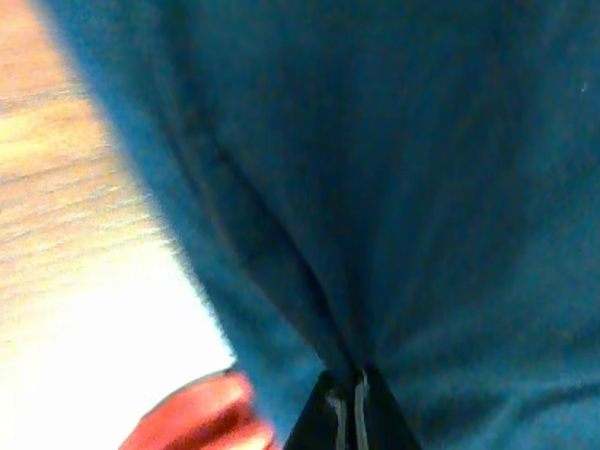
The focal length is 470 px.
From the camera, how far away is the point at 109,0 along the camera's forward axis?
0.135 metres

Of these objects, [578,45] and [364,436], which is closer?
[364,436]

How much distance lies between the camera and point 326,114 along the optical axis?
0.465 feet

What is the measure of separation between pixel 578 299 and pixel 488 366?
3.7 centimetres

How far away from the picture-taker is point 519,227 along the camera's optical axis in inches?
5.65

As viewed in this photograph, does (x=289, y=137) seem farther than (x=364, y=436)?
Yes

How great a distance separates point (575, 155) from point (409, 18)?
0.067m

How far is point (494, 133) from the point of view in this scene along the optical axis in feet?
0.461

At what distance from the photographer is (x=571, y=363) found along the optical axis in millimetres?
147

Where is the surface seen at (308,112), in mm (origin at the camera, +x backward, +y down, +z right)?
(-142, -33, 3)

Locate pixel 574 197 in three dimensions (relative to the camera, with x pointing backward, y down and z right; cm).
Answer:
(-14.2, -0.9, 8.7)

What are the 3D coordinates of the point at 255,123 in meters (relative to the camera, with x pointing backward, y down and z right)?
(-0.142, -0.030, -0.013)

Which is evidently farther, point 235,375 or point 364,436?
point 235,375

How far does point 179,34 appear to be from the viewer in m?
0.137

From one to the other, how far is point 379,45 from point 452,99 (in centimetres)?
2.7

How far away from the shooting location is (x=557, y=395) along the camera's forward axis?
148 millimetres

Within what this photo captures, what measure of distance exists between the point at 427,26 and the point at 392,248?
0.219 feet

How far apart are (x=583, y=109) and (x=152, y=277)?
0.141m

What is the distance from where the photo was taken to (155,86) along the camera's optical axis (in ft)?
0.456

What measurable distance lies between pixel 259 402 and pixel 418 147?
9.3 centimetres

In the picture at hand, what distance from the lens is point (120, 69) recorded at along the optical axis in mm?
138
